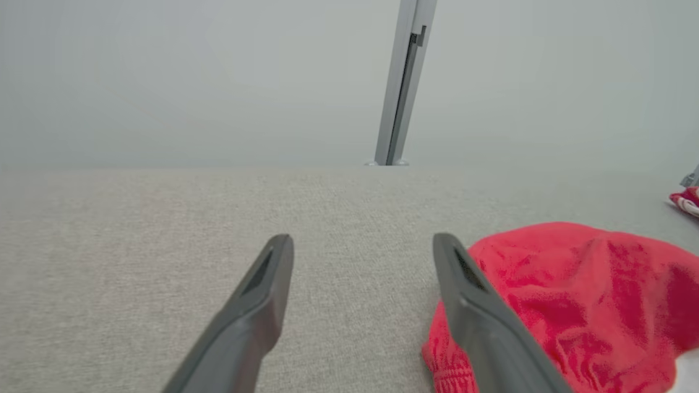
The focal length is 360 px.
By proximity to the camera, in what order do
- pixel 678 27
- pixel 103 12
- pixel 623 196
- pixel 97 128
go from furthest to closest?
pixel 678 27 > pixel 97 128 > pixel 103 12 > pixel 623 196

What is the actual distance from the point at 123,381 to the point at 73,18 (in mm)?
550

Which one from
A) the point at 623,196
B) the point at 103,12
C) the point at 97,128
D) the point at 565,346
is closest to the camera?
the point at 565,346

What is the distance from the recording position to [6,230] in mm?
265

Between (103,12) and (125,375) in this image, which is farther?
(103,12)

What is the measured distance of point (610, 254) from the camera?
180 mm

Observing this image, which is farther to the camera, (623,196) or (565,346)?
(623,196)

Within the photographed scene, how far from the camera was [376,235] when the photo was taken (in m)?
0.29

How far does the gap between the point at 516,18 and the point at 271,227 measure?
2.059ft

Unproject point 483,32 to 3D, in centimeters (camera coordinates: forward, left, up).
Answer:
(64.9, -25.1, 30.8)

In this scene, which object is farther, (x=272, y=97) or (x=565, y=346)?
(x=272, y=97)

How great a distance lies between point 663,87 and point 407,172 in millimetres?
796

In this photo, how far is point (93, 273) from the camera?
0.764ft

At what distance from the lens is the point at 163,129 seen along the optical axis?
613mm

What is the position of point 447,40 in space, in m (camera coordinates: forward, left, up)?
(0.645, -0.179, 0.289)

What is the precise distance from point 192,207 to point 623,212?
0.46 m

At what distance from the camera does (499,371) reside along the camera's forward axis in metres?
0.07

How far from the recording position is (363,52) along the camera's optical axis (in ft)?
2.04

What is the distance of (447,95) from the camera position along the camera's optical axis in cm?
70.6

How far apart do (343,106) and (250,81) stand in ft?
0.55

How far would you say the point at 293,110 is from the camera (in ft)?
2.12

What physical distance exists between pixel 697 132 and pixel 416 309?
1131mm

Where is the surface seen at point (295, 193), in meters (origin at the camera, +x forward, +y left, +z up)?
(0.346, 0.052, 0.003)
